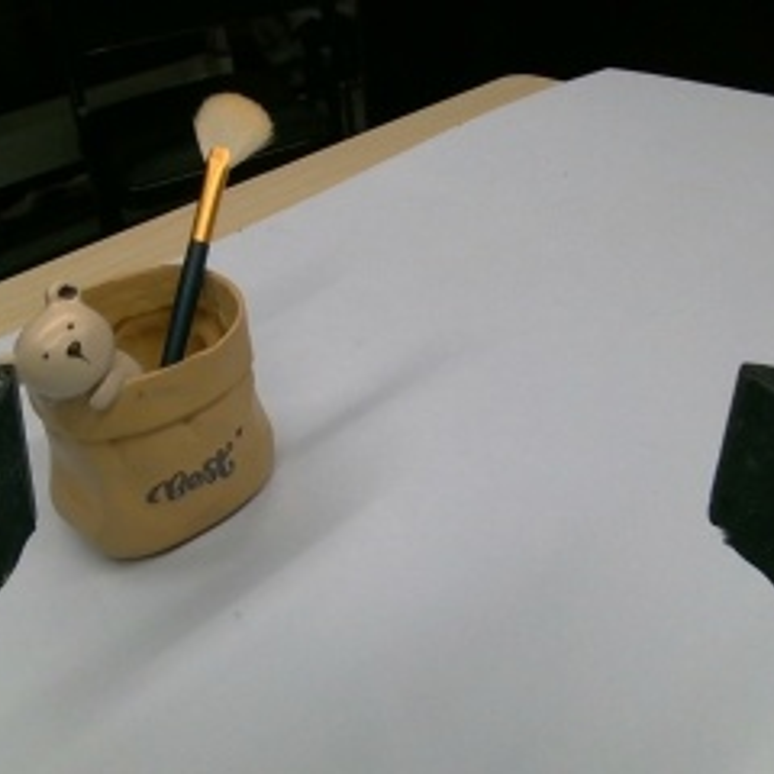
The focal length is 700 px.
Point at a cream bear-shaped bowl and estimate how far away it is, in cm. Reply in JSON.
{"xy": [162, 443], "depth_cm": 22.2}
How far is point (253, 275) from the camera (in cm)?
39.0
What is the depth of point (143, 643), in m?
0.224
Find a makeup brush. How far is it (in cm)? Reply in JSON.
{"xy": [233, 127], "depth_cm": 26.3}
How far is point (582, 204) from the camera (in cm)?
42.2
